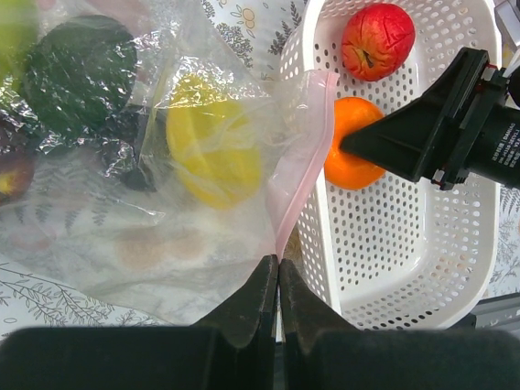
**How far would I have to move to get from the yellow-green fruit near [210, 135] to the dark fruit near [80, 77] in a straight line in mm?**
97 millimetres.

**Compute the real length of the yellow-green fruit near [210, 135]. Give it in mm.**
94 millimetres.

**how wide is the yellow-green fruit near [210, 135], more than 39 millimetres? True or false?**
True.

**As seen in the photo, which lies farther from the camera: the red apple near [378, 34] or the yellow-green fruit near [210, 135]?**
The red apple.

